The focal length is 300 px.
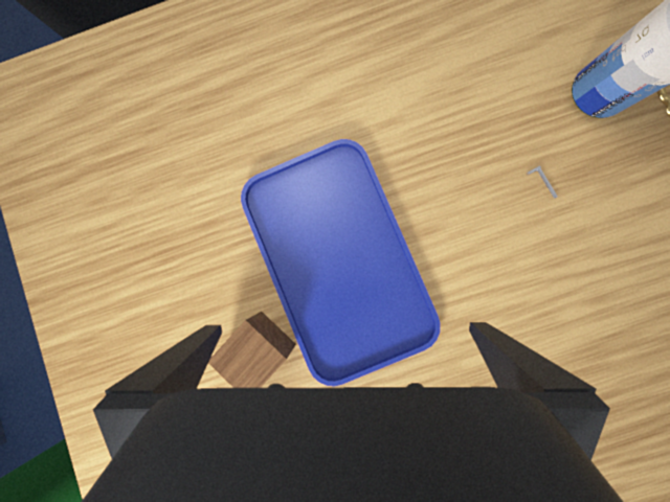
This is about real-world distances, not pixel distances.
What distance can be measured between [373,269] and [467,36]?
0.248 m

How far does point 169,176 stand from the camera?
304 mm

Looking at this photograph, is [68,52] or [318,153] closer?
[318,153]

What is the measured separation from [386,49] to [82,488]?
20.66 inches

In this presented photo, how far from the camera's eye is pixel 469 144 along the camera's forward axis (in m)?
0.292

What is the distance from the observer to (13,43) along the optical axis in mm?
1189

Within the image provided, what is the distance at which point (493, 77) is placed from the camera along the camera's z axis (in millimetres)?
293

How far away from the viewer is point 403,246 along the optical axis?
0.917 ft

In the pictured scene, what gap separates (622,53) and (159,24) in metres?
0.418

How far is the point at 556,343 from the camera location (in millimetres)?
280

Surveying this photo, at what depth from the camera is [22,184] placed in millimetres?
310

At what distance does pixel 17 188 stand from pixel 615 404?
0.619 metres

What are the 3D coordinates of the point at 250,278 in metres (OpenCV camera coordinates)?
(-0.083, 0.027, 0.295)

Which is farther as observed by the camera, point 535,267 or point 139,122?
point 139,122

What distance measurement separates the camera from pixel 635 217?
0.925ft

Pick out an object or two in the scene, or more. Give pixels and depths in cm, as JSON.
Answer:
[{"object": "hex key", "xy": [543, 178], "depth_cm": 28.4}, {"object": "tray", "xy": [339, 263], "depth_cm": 28.9}, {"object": "cube", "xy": [252, 352], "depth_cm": 24.6}]

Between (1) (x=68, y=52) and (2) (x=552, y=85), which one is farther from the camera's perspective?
(1) (x=68, y=52)

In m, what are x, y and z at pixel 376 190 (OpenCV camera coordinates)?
(0.040, -0.058, 0.291)
